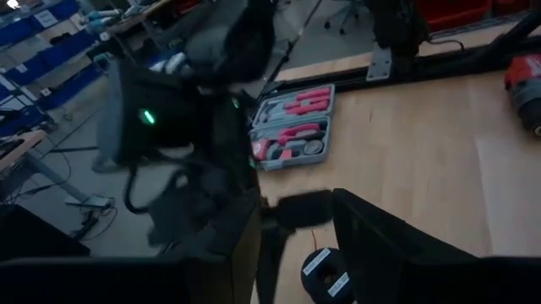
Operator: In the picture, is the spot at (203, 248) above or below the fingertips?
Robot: below
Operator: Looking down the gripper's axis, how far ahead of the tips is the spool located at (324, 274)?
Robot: 179mm
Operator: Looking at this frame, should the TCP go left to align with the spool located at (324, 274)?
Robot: no
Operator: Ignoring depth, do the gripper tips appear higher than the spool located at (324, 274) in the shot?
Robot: yes
